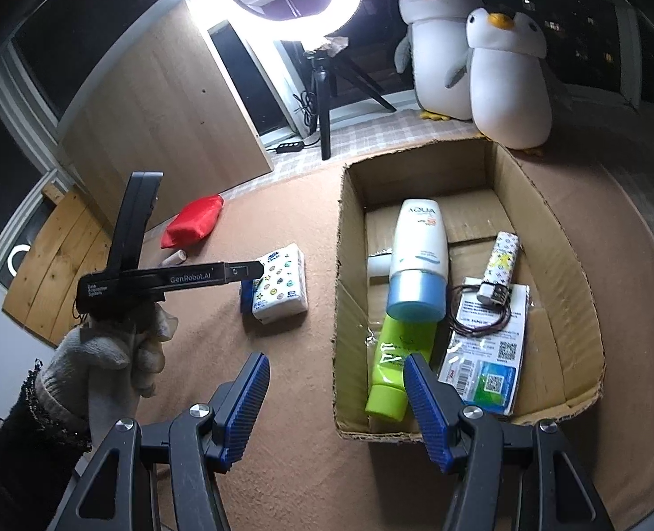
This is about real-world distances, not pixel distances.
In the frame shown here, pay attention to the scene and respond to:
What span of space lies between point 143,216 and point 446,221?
0.28m

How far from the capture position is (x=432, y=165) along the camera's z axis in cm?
26.5

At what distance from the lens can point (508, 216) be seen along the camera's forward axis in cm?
23.2

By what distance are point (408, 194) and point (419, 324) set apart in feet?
0.54

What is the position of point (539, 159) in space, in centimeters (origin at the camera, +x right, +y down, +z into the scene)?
(28.3, -15.1, 26.5)

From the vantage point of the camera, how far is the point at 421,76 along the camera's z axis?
358mm

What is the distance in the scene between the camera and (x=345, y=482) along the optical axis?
6.20 inches

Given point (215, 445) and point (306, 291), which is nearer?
point (215, 445)

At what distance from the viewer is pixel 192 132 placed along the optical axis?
0.44m

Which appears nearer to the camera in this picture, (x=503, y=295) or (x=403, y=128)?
(x=503, y=295)

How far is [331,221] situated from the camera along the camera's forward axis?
33.4cm

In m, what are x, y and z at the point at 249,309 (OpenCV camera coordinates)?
(-0.081, 0.046, 0.275)

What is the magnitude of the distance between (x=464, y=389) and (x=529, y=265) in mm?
132

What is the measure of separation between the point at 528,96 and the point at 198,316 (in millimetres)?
505

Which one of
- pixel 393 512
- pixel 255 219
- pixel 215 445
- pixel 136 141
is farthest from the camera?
pixel 136 141

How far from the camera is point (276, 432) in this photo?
0.664 ft

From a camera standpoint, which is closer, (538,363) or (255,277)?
(538,363)

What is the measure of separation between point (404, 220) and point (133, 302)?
0.24 m

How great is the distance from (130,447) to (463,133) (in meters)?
0.48

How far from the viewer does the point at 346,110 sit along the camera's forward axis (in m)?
0.52

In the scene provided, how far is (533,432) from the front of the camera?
5.5cm

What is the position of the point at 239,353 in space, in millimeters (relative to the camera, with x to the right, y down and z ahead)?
(-94, 92, 270)

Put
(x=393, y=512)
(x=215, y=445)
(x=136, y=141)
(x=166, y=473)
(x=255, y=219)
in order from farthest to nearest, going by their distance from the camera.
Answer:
1. (x=136, y=141)
2. (x=255, y=219)
3. (x=166, y=473)
4. (x=393, y=512)
5. (x=215, y=445)
